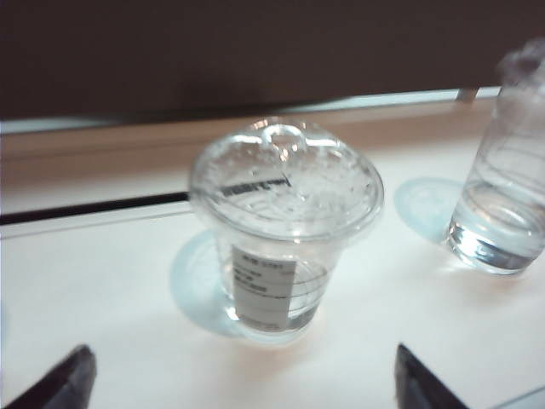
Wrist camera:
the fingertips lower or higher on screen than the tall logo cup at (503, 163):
Lower
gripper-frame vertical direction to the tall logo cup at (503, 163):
Down
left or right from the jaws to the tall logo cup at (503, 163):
Right
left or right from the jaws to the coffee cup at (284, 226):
Right
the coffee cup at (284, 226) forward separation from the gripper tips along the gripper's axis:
9 cm
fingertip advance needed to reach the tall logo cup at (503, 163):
18 cm
